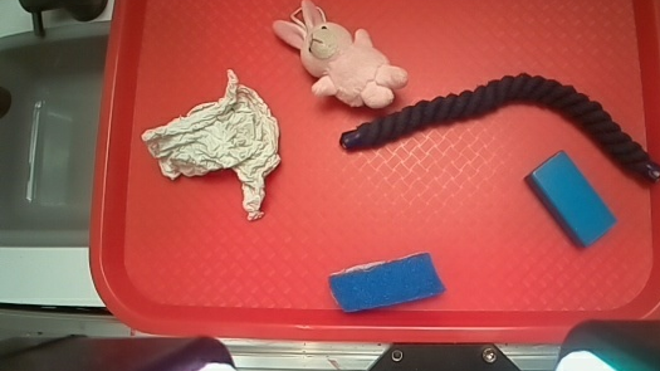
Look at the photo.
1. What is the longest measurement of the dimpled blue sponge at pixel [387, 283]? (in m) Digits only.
0.076
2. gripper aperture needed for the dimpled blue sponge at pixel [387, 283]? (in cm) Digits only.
3.2
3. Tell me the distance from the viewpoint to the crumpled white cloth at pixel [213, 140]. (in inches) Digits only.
12.5
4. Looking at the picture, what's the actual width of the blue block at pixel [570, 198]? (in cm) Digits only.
3.7
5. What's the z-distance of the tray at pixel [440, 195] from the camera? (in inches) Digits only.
12.8
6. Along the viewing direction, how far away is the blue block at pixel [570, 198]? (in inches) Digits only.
12.1
